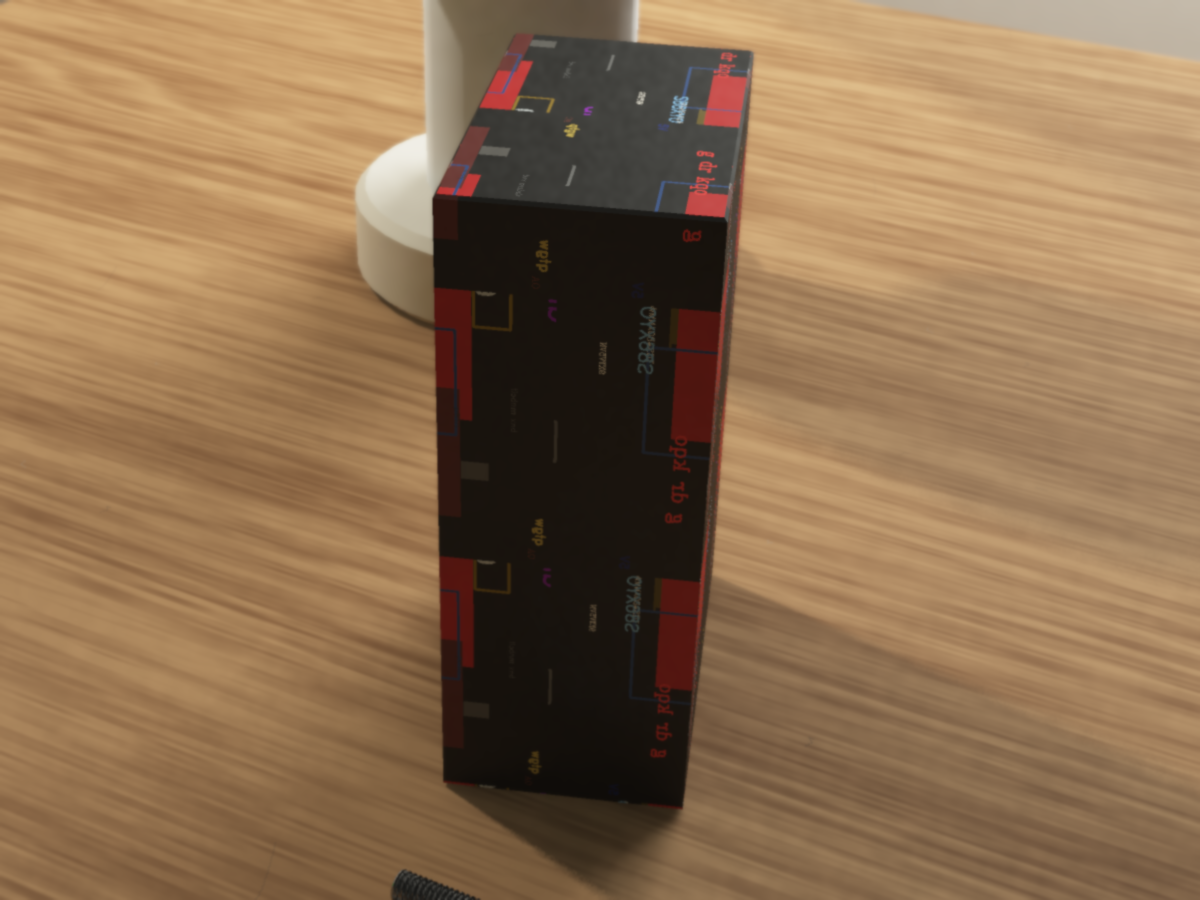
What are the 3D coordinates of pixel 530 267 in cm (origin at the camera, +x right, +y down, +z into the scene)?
(-1.4, -3.8, 37.4)

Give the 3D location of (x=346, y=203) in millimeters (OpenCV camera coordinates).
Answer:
(-106, -103, 749)

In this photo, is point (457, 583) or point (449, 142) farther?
point (449, 142)

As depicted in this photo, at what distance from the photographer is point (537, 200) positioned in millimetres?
367

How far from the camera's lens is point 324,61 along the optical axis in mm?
891

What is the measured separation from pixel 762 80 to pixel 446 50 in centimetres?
28.9

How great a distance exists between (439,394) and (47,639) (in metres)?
0.171

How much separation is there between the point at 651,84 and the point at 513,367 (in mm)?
85

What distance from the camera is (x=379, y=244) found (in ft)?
2.164

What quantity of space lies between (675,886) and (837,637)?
0.110 metres

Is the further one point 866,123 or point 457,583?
point 866,123

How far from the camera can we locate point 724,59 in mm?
442

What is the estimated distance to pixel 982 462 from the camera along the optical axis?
23.34 inches

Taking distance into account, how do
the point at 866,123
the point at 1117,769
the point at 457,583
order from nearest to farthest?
the point at 457,583
the point at 1117,769
the point at 866,123

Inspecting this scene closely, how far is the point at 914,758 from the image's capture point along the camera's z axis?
18.44 inches

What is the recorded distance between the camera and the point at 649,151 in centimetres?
39.1

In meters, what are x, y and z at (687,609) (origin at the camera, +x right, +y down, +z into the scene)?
(0.020, 0.037, 0.416)

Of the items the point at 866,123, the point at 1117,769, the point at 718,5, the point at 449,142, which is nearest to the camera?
the point at 1117,769

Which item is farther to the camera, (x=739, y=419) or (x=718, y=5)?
(x=718, y=5)

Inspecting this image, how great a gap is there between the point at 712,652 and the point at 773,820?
0.221ft

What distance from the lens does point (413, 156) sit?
2.314ft

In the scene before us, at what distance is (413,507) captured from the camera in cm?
56.0

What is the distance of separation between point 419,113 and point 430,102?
0.182 meters
